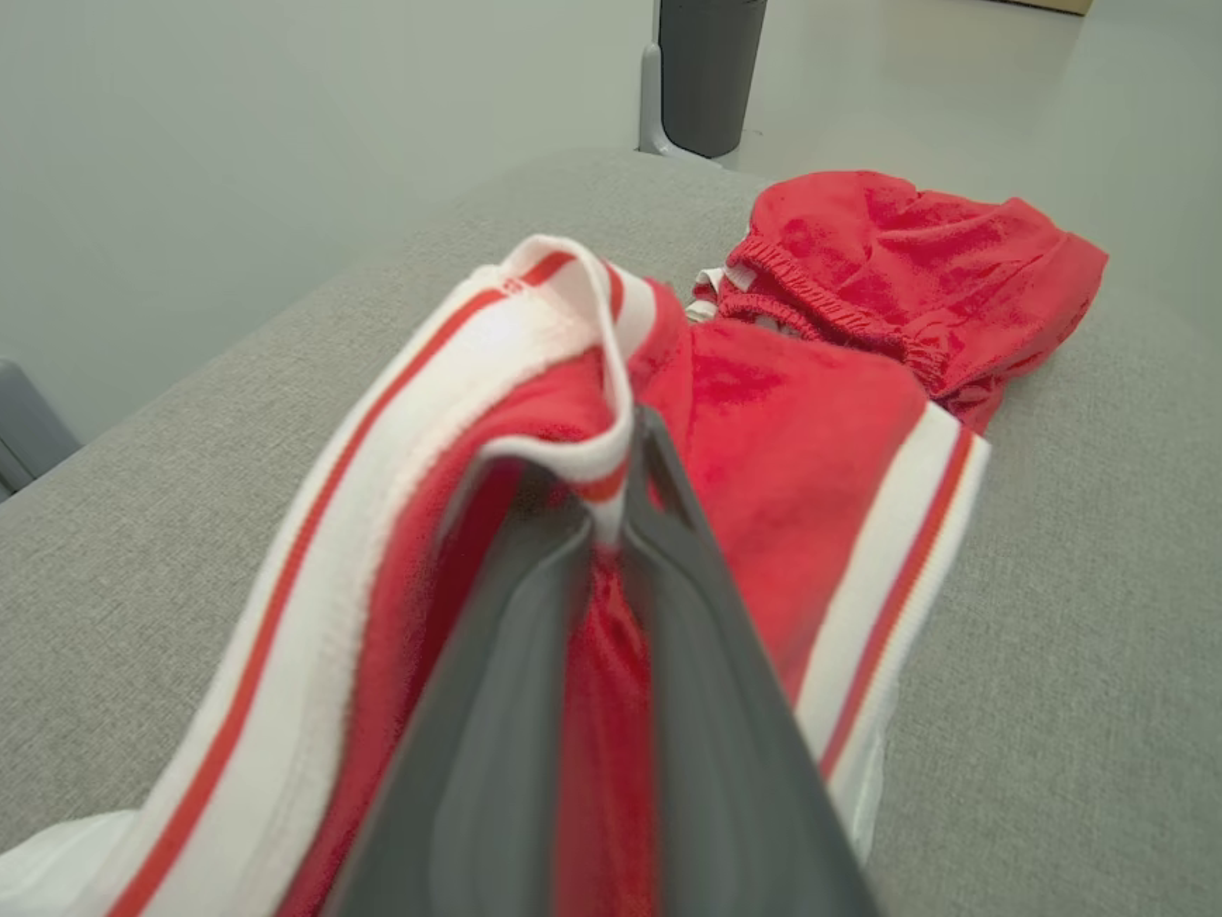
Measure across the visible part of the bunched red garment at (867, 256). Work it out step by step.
Actual size ≈ 16.1 cm
Opposite edges: (753, 205), (1060, 343)
Size in the image = √((1060 - 753)² + (343 - 205)²) = 337 px
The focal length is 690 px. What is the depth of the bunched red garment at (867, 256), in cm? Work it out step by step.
Depth = focal length × actual size / size in the image = 690 × 16.1 / 337 = 33.0 cm
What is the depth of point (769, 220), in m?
0.366
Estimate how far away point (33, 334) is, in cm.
58.2
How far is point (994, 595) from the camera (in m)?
0.259
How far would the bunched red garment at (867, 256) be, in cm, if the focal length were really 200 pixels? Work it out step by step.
Depth = focal length × actual size / size in the image = 200 × 16.1 / 337 = 9.6 cm
